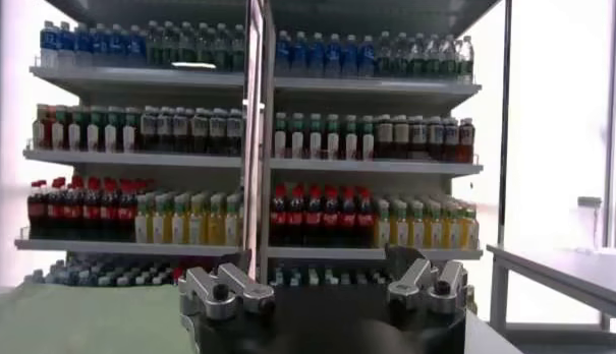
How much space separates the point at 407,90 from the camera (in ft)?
4.611

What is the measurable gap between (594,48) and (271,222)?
2.140m

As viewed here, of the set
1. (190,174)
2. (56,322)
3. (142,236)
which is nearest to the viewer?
(56,322)

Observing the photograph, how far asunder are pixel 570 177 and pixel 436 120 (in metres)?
1.173

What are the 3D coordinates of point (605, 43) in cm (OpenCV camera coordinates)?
(174.8, -78.7, 196.2)

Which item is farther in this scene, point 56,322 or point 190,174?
point 190,174

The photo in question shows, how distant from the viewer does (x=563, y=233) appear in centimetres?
195.6

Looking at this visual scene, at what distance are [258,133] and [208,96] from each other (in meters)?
0.496

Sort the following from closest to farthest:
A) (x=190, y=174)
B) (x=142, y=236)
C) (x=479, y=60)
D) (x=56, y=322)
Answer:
1. (x=56, y=322)
2. (x=142, y=236)
3. (x=190, y=174)
4. (x=479, y=60)

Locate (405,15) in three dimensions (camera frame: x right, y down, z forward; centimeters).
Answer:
(45.5, -75.0, 156.8)

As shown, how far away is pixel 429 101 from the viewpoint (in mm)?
1580

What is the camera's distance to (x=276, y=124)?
140.4 cm

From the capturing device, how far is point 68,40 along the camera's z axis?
55.16 inches

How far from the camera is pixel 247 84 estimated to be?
1.241 meters

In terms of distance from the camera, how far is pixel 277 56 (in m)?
1.409

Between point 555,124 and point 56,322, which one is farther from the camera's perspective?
point 555,124

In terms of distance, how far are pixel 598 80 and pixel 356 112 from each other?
1.505 m

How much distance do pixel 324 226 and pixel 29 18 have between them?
2088mm

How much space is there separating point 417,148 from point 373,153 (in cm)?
19.3

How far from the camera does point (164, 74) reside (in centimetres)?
137.7

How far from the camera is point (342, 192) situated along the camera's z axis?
4.677 ft

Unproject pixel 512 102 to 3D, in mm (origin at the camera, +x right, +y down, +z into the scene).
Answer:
(1186, -433, 1935)

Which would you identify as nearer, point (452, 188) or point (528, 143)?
point (452, 188)
